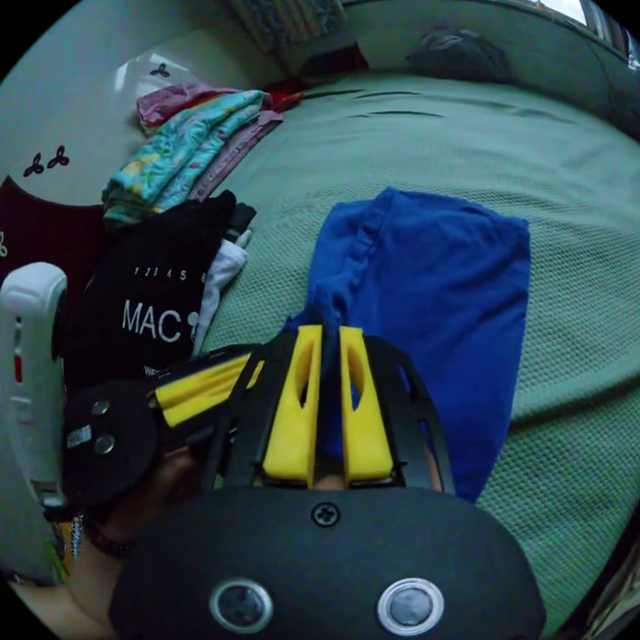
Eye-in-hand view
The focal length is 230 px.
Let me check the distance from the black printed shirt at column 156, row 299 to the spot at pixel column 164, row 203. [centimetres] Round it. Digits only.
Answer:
39
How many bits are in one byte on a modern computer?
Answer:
Eight bits
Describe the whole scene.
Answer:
A black gripper with yellow fingers reaches over a bed covered in a pale green textured sheet, where a blue garment lies in front of it. Stacks of other clothes, including a black one with white printing and a turquoise patterned piece, sit to the left. A second gripper and part of a person's arm are visible at the lower left.
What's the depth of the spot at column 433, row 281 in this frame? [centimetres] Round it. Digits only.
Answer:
24
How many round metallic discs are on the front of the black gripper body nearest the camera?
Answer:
Two
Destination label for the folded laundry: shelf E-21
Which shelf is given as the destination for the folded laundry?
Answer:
Shelf E-21
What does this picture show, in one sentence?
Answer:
Grippers with yellow fingers are being used near a blue garment on a green-covered bed, with piles of clothes to one side.
